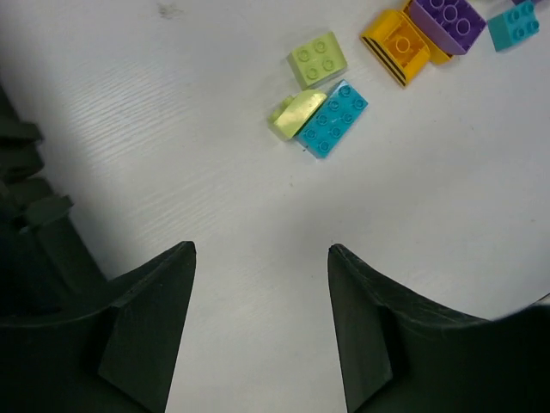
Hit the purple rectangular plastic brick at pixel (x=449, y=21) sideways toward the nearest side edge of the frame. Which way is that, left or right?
right
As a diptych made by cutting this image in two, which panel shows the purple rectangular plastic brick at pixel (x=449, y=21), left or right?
right
